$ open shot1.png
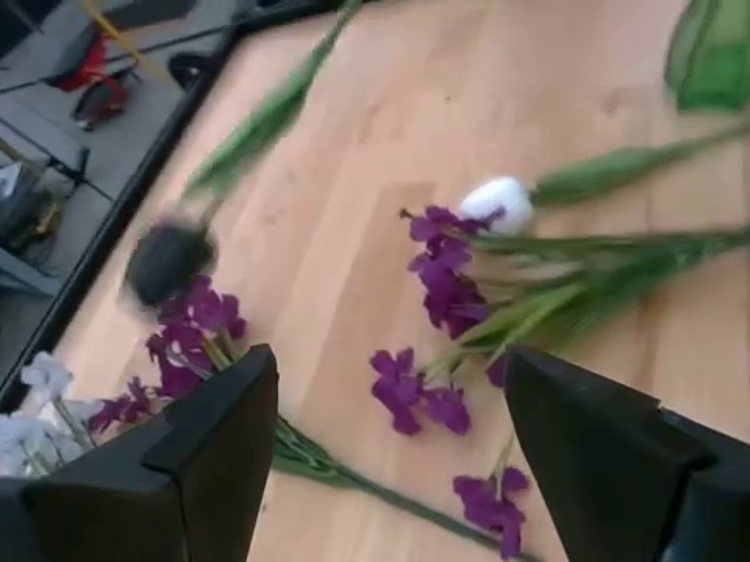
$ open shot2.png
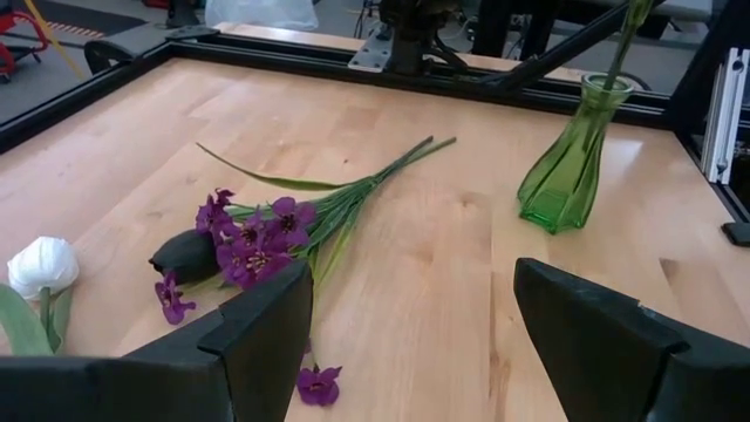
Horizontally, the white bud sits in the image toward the left.
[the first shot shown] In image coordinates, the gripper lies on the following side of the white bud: left.
